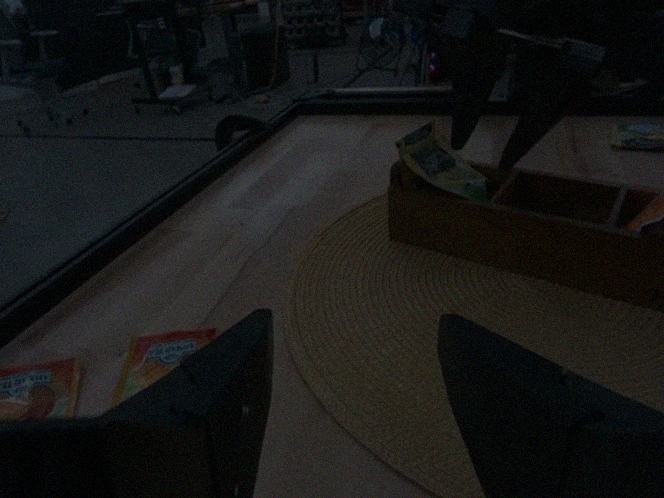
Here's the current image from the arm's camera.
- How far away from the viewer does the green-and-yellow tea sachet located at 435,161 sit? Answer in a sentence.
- From where the picture was taken, the green-and-yellow tea sachet located at 435,161 is about 14.2 inches away.
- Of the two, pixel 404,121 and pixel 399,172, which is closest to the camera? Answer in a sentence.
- Between pixel 399,172 and pixel 404,121, the nearer to the camera turns out to be pixel 399,172.
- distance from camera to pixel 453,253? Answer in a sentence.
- The camera sees pixel 453,253 at a depth of 13.9 inches.
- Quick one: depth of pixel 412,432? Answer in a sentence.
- The estimated depth of pixel 412,432 from the camera is 8.8 inches.
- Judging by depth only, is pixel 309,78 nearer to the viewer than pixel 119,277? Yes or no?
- No
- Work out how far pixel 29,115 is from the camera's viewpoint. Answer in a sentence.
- The range from the camera to pixel 29,115 is 165.3 inches.
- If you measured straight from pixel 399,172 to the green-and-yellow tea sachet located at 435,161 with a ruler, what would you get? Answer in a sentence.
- The estimated distance from the green-and-yellow tea sachet located at 435,161 to pixel 399,172 is 1.2 inches.
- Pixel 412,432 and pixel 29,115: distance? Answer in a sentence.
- Measured in 3D, the distance from pixel 412,432 to pixel 29,115 is 202.0 inches.
